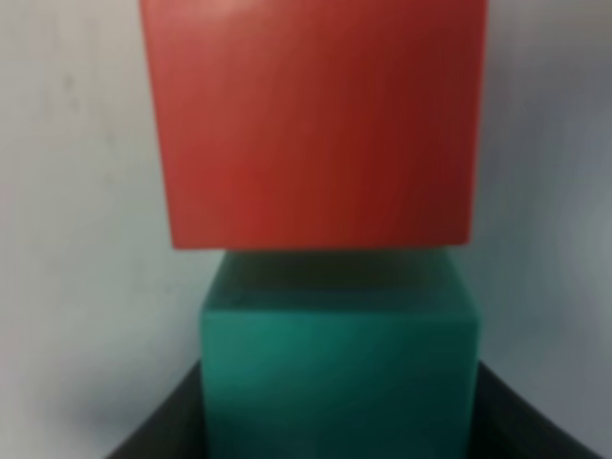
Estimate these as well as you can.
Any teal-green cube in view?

yes

